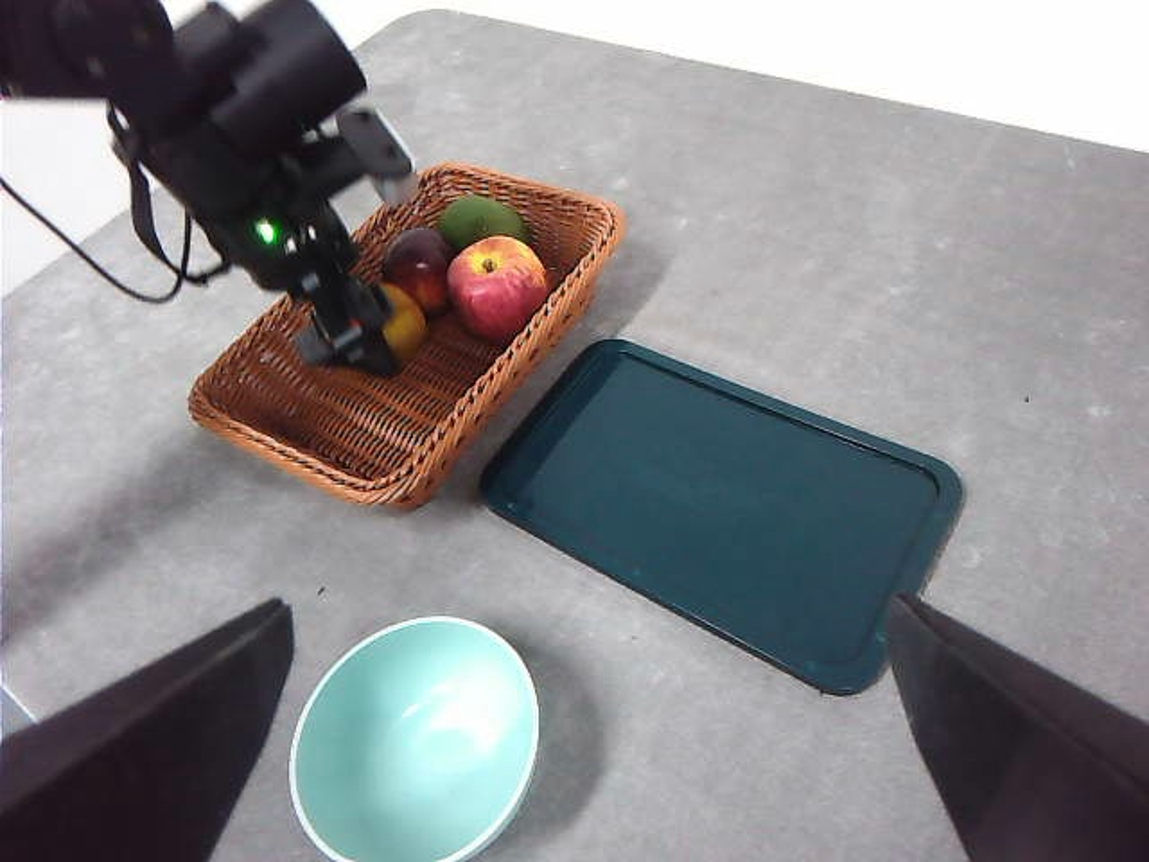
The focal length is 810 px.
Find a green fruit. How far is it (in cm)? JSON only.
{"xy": [476, 219], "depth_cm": 60.2}
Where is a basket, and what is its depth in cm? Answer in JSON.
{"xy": [342, 421], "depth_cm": 57.7}
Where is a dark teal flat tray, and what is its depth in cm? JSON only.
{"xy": [720, 503], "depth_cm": 49.7}
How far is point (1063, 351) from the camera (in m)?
0.535
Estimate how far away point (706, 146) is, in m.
0.729
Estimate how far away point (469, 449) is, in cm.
55.5
